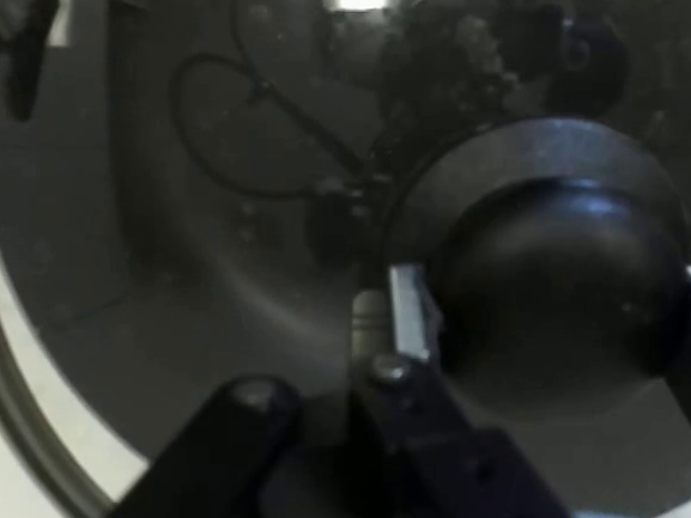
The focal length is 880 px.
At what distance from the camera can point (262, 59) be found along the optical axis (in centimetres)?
19.0

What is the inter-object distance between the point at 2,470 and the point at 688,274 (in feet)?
1.074

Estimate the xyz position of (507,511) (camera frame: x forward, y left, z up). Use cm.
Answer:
(9.3, -1.7, -2.6)

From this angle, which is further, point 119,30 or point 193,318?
point 193,318

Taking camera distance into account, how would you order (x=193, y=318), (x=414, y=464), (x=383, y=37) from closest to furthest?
(x=414, y=464) → (x=383, y=37) → (x=193, y=318)

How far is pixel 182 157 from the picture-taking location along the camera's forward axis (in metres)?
0.199

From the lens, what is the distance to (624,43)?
0.188m

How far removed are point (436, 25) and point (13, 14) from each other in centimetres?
9.1

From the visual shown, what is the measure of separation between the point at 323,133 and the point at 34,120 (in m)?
0.065

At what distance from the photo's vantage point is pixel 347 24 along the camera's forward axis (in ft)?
0.613

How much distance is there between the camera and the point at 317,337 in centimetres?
21.1

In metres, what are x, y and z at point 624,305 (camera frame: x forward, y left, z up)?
(0.153, -0.049, -0.008)

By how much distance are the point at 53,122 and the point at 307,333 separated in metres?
0.075

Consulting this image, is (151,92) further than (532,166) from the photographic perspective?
Yes

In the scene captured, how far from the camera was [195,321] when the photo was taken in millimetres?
213

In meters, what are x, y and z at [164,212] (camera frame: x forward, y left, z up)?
(0.204, 0.042, 0.011)

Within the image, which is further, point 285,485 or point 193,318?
point 193,318

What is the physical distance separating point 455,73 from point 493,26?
0.042 ft

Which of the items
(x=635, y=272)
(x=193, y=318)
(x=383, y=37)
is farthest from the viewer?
(x=193, y=318)

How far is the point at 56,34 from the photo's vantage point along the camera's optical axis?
19.2 cm

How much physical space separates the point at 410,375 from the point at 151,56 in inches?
4.09

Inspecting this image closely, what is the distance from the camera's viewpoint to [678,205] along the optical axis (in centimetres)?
16.5

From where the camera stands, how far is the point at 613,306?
0.153m
